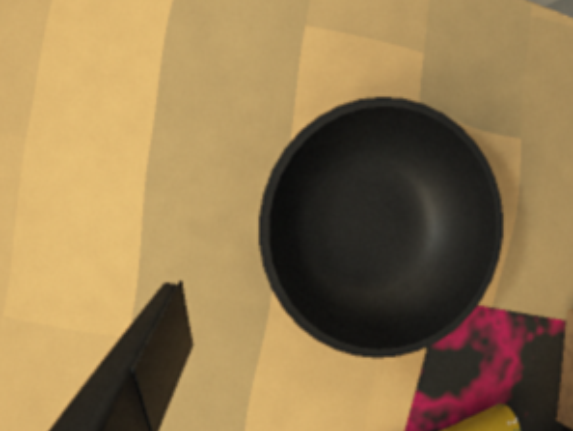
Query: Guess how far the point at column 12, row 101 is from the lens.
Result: 16.8cm
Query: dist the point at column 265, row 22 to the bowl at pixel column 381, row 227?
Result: 8.4cm
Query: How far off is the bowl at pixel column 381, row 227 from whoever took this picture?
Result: 18.8cm
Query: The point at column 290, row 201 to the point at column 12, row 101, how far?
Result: 10.3cm
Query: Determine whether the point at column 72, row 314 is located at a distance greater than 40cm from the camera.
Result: no
